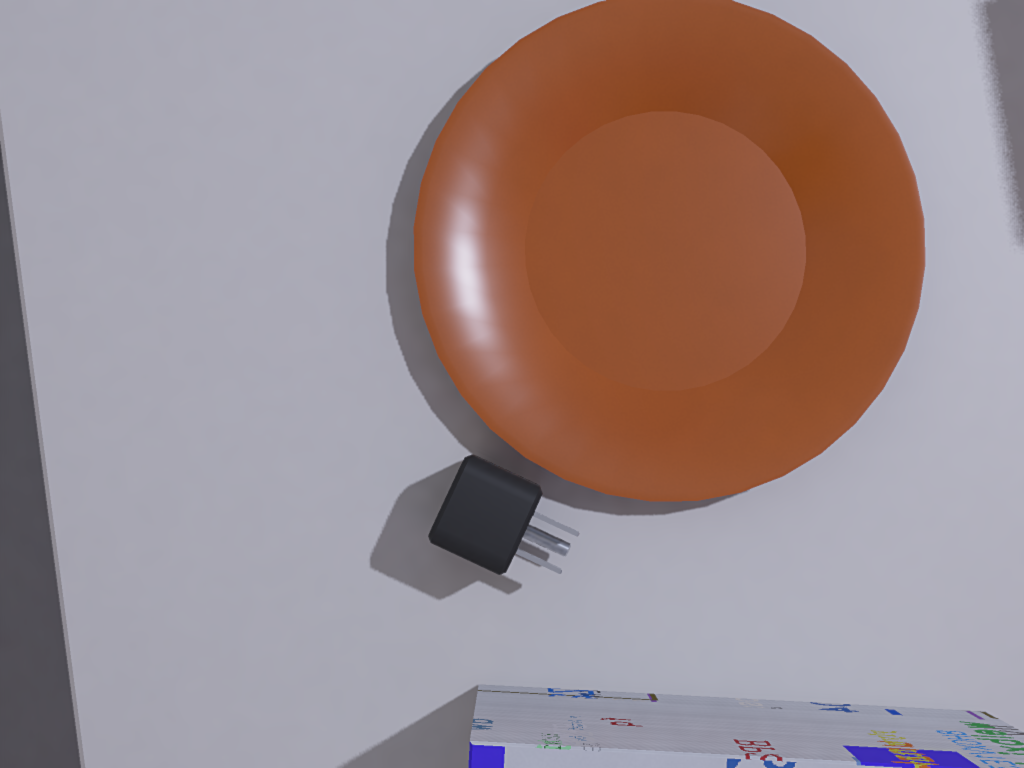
[request] Distance of the plate at pixel (669, 247) from the lens, in cm?
[reply] 48.0 centimetres
[request] between point (857, 746) and point (638, 223) which is further from camera
[reply] Point (638, 223)
[request] Estimate how far the plug at pixel (493, 518) lies from the plate at pixel (669, 247) in the physical scene. I need it in cm.
[reply] 10.9 centimetres
[request] What depth would a depth sensor at the camera report for the plug at pixel (493, 518), in cm?
[reply] 44.4 centimetres
[request] What distance is there between point (831, 712) and point (713, 160), in cm?
[reply] 18.0 centimetres
